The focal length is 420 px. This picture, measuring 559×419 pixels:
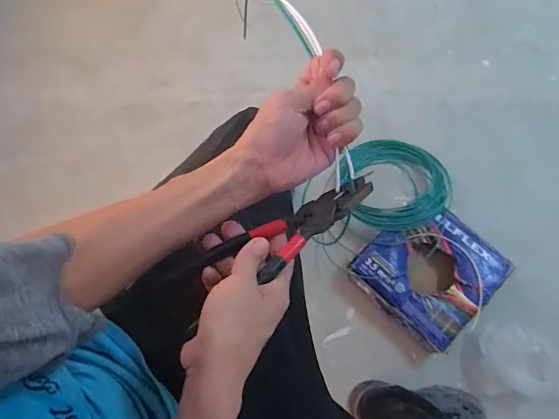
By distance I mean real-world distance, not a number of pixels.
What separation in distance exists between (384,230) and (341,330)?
0.856ft

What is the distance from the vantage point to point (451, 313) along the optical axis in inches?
36.73

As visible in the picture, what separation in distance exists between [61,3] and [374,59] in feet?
3.712

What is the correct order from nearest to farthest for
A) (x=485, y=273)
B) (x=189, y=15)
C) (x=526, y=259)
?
(x=485, y=273) < (x=526, y=259) < (x=189, y=15)

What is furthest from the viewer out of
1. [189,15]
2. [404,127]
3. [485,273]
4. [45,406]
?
[189,15]

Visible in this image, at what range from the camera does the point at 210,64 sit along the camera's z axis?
1292 millimetres

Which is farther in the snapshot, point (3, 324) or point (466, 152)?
point (466, 152)

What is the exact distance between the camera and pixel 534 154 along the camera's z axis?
1.162 metres

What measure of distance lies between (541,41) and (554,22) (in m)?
0.102

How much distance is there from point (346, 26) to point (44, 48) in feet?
3.173

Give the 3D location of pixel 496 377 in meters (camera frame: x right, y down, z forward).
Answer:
(0.474, 0.367, 0.919)

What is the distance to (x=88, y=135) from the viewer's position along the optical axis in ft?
4.037

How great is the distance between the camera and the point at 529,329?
1013 mm

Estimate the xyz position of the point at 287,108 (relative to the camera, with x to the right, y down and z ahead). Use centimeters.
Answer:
(0.7, -8.8, 36.7)

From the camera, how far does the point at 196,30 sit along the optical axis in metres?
1.350

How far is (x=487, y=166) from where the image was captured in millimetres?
1166

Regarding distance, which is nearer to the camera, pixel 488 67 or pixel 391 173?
pixel 391 173

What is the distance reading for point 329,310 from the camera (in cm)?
102.3

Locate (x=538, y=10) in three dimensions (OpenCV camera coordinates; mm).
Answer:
(858, -659, 1393)

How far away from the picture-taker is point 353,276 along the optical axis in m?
0.983

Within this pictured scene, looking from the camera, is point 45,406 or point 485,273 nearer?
point 45,406

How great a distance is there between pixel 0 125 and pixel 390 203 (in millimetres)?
1161

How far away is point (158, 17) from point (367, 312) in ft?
3.755
